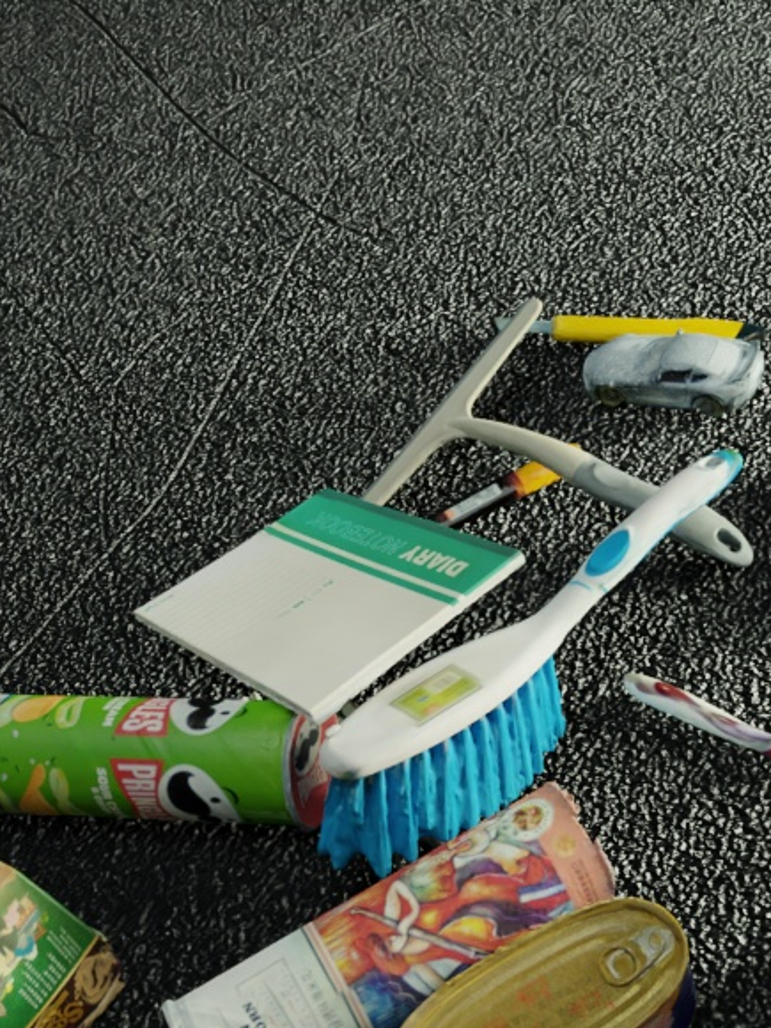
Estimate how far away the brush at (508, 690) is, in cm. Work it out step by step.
Edges: (327, 771), (742, 467)
Physical span parallel to the image plane ≈ 27.6 cm
Span in pixels = √((742 − 327)² + (771 − 467)²) = 514 px
Focal length ≈ 1630 px
Distance from the camera = focal length × physical span / span in pixels = 1630 × 27.6 / 514 = 87.5 cm
